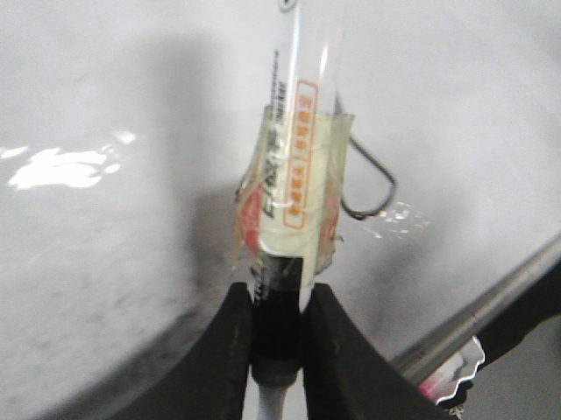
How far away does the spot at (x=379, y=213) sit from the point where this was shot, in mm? about 196 mm
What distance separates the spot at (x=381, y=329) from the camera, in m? about 0.209 m
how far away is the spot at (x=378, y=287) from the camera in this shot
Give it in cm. about 20.3 cm
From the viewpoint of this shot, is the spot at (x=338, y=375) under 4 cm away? no
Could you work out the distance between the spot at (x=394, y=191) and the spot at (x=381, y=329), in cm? about 6.7 cm
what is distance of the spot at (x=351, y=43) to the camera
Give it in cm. about 17.1 cm
